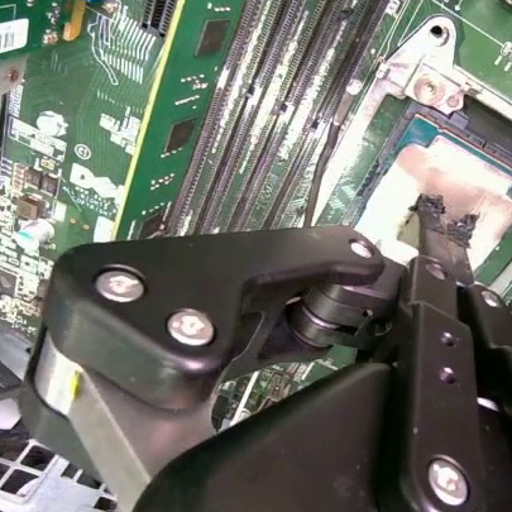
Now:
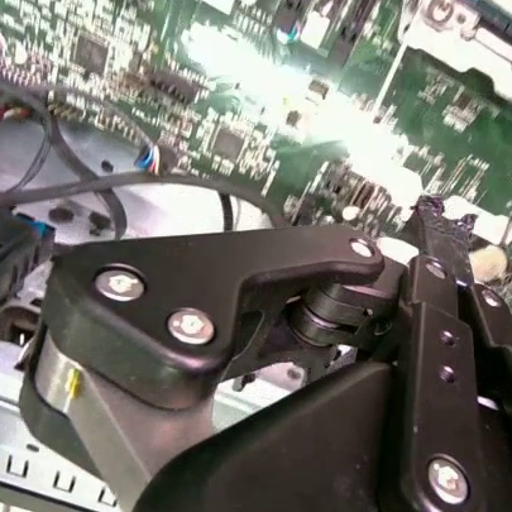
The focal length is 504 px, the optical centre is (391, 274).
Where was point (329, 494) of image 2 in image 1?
on the gripper
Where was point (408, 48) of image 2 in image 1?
hidden
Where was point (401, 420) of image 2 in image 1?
on the gripper
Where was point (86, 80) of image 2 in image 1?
out of view
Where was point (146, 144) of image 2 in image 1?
hidden
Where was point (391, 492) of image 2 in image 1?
on the gripper
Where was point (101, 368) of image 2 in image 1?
on the gripper
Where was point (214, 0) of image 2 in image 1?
hidden
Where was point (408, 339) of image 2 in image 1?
on the gripper
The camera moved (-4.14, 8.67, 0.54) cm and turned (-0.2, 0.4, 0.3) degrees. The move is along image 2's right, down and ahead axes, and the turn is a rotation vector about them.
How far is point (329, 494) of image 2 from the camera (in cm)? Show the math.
Same point in image 1: it moves with the camera, so can't triangulate
Depth by eye: about 6.1 cm
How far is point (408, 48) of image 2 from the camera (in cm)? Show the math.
Same point in image 1: hidden, so can't triangulate
Depth by eye: about 18.4 cm
